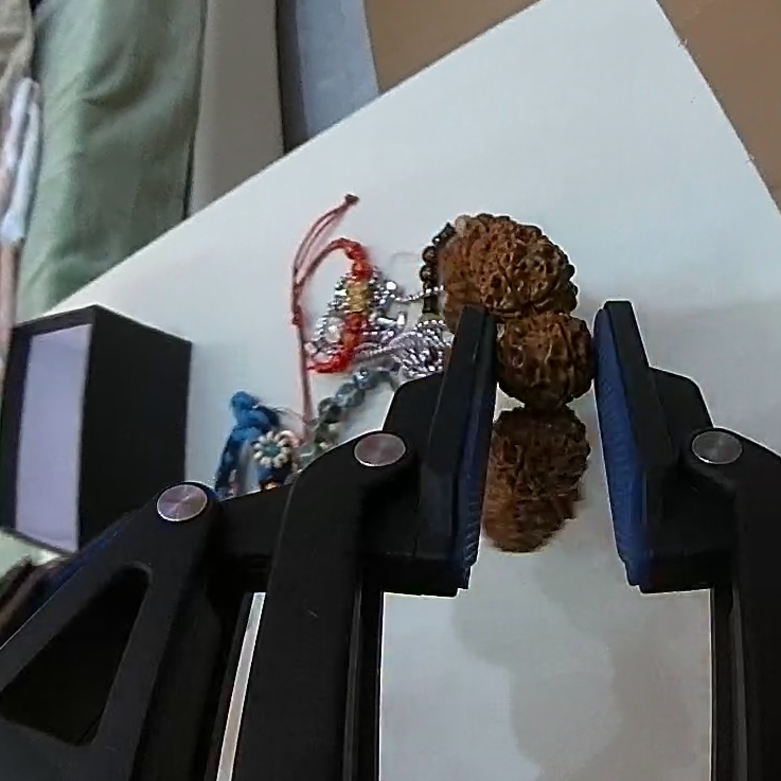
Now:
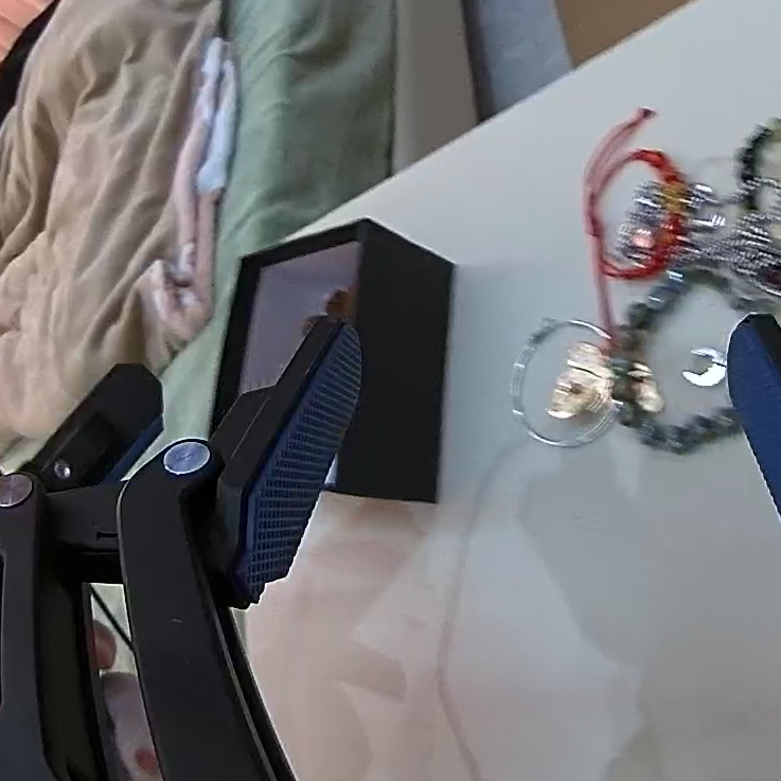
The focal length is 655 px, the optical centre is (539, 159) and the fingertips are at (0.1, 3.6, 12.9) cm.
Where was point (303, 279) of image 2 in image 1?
[63, 352]
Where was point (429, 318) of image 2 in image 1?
[165, 398]
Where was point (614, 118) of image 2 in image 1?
[323, 205]
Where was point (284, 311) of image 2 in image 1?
[49, 382]
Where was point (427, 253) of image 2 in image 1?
[161, 335]
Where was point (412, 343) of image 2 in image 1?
[147, 421]
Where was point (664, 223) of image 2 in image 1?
[353, 320]
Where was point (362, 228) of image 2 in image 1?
[92, 313]
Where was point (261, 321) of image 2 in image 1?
[32, 392]
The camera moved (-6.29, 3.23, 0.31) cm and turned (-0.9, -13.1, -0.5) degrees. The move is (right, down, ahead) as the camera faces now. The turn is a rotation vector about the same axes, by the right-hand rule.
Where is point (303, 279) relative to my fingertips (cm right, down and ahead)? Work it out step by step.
Match in image 1: (63, 352)
Lens distortion: too large to triangulate
Estimated depth ≈ 32.6 cm
Right of the camera ≈ -12.5 cm
Down from the camera ≈ 6.3 cm
From the fingertips = (right, down, depth) − fingertips = (-12.5, 6.3, 32.6) − (0.1, 3.6, 12.9) = (-12.6, 2.7, 19.7) cm
Is that point where the fingertips would close? no
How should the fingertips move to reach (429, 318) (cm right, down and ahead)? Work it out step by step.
Match in image 1: (165, 398)
Lens distortion: too large to triangulate
Estimated depth ≈ 28.1 cm
Right of the camera ≈ -4.9 cm
Down from the camera ≈ 7.0 cm
From the fingertips = (right, down, depth) − fingertips = (-4.9, 7.0, 28.1) − (0.1, 3.6, 12.9) = (-5.0, 3.4, 15.2) cm
Is that point where the fingertips would close? no
